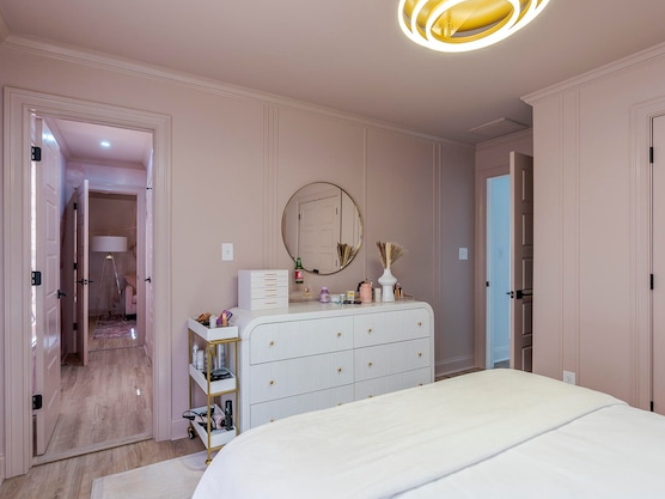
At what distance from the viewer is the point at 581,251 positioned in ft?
9.03

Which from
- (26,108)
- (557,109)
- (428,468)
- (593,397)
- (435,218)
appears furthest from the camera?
(435,218)

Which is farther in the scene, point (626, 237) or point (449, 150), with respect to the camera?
point (449, 150)

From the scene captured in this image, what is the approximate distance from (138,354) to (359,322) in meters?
3.38

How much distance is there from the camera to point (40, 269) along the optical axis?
237cm

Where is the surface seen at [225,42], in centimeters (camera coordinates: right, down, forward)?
(-61, -118, 226)

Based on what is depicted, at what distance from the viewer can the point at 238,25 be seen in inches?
82.6

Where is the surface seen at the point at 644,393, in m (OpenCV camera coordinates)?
(1.90, 0.88, 2.45)

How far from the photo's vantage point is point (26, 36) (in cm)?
217

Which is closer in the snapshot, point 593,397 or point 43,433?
point 593,397

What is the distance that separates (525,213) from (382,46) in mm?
1867

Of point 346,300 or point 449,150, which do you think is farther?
point 449,150

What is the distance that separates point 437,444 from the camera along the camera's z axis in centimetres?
115

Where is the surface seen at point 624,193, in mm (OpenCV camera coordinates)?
(1855, -356, 2541)

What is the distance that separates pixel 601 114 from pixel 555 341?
1.60m

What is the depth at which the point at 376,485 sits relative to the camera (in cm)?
94

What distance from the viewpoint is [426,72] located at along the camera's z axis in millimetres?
2643

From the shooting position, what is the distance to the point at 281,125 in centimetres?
307

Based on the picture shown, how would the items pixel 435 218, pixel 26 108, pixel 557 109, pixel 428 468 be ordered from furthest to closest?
1. pixel 435 218
2. pixel 557 109
3. pixel 26 108
4. pixel 428 468

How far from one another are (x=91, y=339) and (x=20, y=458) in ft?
12.3

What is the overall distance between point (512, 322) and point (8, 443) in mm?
3379

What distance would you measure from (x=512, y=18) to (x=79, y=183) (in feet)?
16.5

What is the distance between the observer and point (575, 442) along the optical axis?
120 cm
